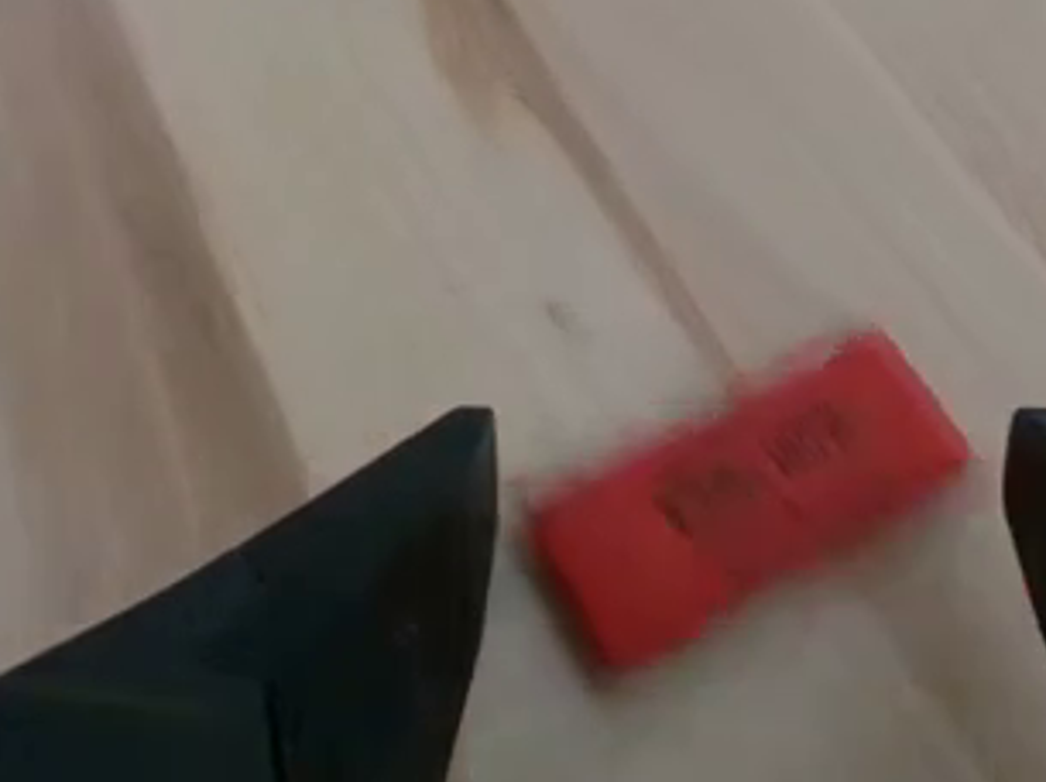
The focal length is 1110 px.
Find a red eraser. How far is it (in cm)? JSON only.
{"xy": [769, 481], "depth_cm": 11.5}
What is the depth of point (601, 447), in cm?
12.0
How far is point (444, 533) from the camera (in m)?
0.086
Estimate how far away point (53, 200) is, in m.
0.124
